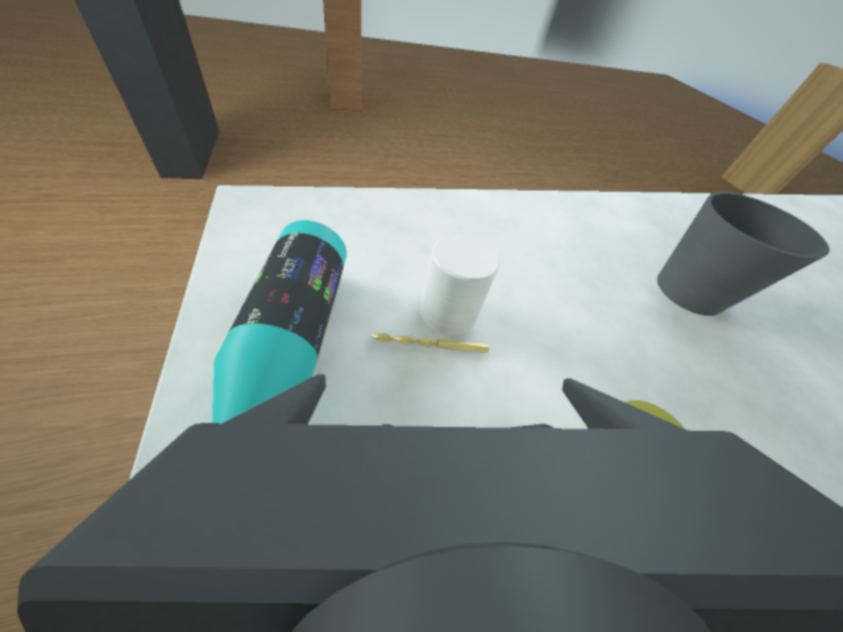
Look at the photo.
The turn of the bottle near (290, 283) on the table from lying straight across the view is 88°.
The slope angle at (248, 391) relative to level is 23°.
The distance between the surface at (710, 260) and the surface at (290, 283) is 13 inches.
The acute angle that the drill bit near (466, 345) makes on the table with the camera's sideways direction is 2°.
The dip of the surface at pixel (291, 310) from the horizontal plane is 24°.
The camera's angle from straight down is 41°.
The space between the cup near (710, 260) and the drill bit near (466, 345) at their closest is 8 inches.
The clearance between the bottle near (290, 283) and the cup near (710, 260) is 11 inches.
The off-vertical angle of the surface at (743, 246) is 9°.
